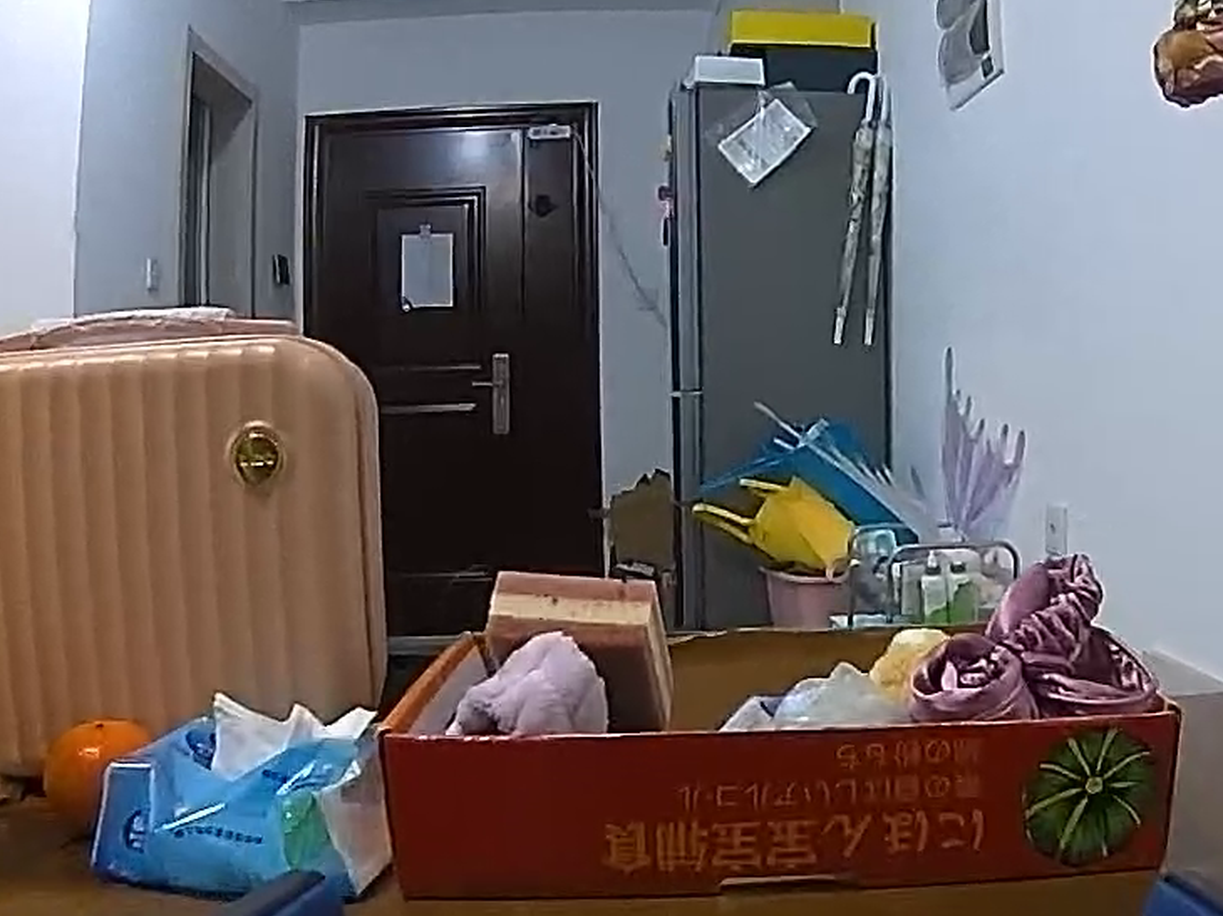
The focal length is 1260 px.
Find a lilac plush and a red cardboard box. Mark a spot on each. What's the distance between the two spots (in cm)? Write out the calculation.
Lilac plush: pixel (545, 692), depth ≈ 48.6 cm
Red cardboard box: pixel (692, 804), depth ≈ 48.4 cm
Gap across the image ≈ 7.2 cm
Depth gap = 48.6 - 48.4 = 0.2 cm
Straight-line distance = √(gap across the image² + depth gap²) = √(7.2² + 0.2²) = 7.2 cm
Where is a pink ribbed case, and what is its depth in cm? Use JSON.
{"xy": [106, 563], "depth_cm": 58.4}
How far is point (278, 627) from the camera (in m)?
0.60
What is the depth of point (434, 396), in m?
4.78
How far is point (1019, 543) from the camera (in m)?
2.27
